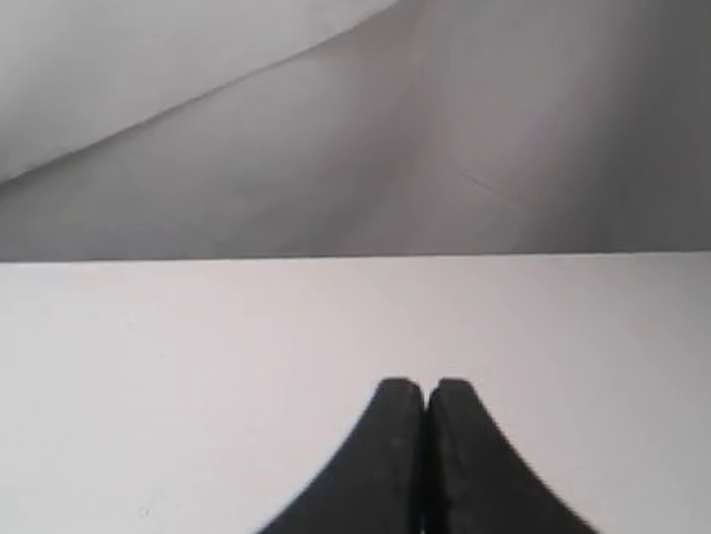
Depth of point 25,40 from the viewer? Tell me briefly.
That's 856 millimeters.
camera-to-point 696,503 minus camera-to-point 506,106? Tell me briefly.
-444 millimeters.
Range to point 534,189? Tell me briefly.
The camera is 912 millimeters from point 534,189.
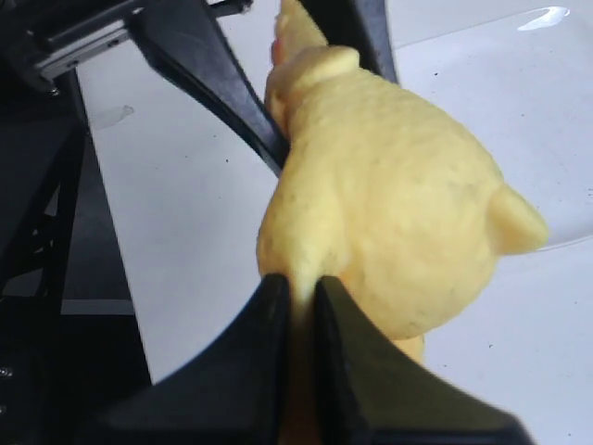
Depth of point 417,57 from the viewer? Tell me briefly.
That's 458 millimeters.
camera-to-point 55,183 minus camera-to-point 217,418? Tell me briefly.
392 millimeters.
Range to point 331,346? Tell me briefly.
The camera is 83 millimeters from point 331,346.
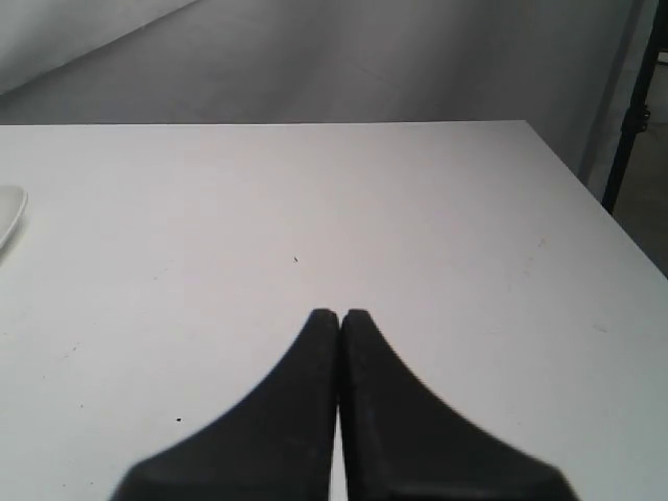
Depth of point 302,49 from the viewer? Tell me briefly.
That's 844 millimeters.
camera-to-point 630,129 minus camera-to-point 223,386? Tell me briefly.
551 millimeters.
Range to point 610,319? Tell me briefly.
The camera is 390 millimeters from point 610,319.
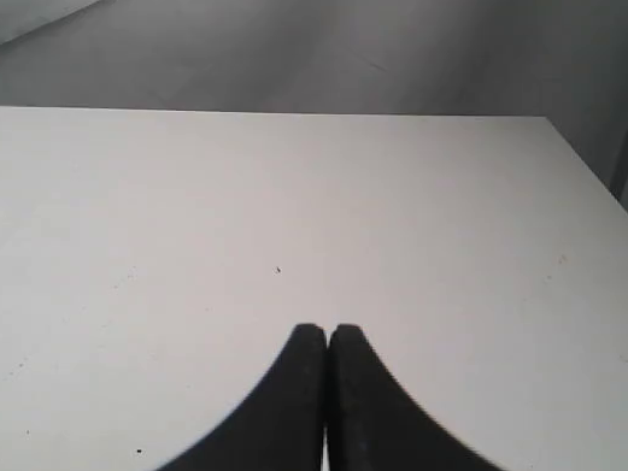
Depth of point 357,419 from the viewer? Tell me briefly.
That's 80 millimeters.
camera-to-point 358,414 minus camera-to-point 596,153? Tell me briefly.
-899 millimeters.
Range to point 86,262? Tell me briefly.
The camera is 440 millimeters from point 86,262.
